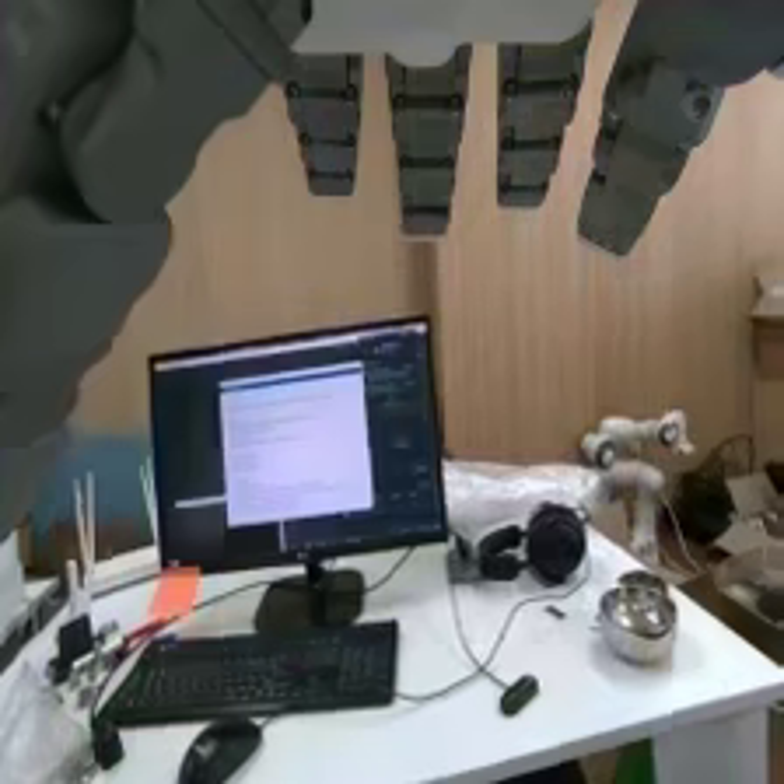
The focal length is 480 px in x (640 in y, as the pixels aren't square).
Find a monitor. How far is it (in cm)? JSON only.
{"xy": [299, 456], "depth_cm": 91.3}
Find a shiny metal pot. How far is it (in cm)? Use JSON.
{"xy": [638, 617], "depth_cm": 71.6}
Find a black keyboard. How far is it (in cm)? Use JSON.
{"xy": [253, 673], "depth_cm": 75.0}
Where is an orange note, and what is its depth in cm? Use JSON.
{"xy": [173, 596], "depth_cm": 86.5}
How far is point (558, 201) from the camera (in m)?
2.582
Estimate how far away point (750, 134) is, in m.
2.870
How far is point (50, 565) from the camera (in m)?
2.008
